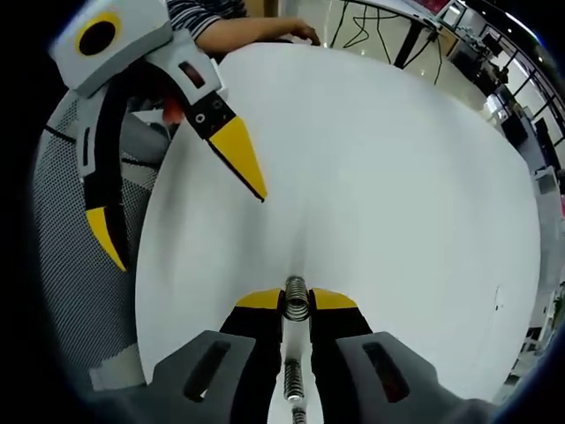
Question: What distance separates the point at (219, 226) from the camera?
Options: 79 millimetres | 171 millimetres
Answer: 171 millimetres

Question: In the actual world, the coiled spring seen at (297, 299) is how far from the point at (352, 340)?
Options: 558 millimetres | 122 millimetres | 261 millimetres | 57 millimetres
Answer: 57 millimetres

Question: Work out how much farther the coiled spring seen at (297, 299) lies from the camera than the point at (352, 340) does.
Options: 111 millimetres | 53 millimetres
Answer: 53 millimetres

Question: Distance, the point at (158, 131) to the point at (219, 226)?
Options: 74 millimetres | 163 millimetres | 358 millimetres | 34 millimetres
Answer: 163 millimetres

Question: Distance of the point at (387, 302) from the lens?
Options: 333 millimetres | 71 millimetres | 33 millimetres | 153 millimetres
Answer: 153 millimetres

